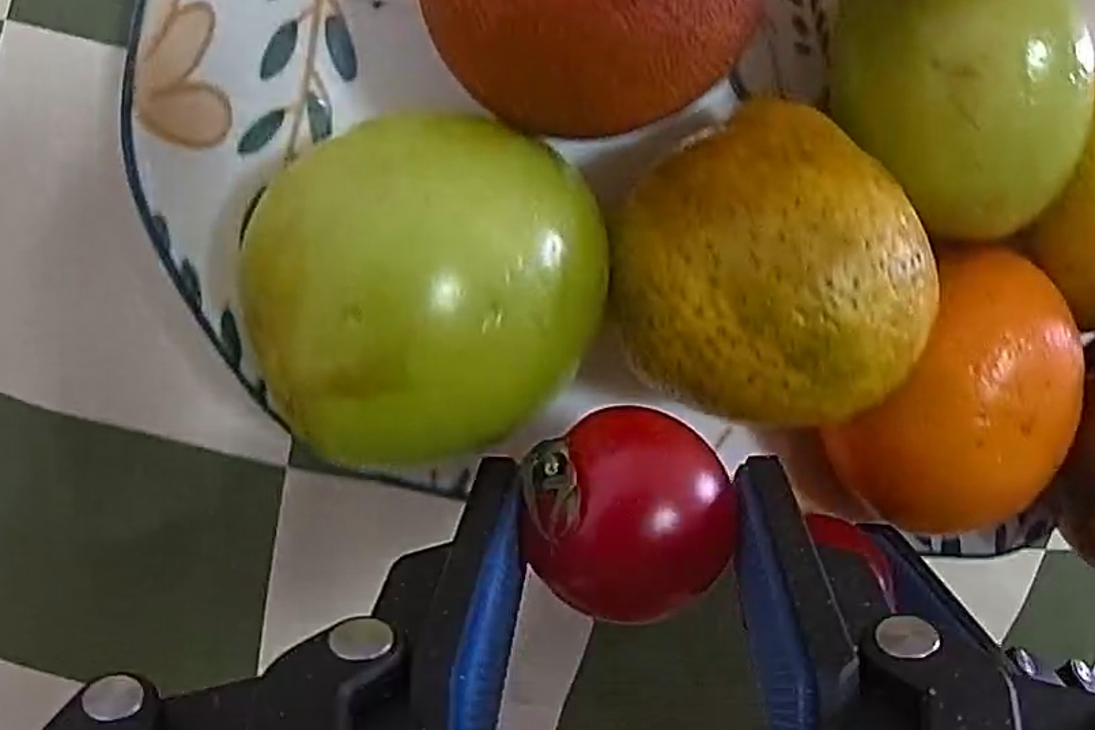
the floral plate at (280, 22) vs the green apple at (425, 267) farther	floral plate
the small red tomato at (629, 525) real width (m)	0.032
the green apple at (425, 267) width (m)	0.055
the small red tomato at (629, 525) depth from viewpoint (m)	0.116
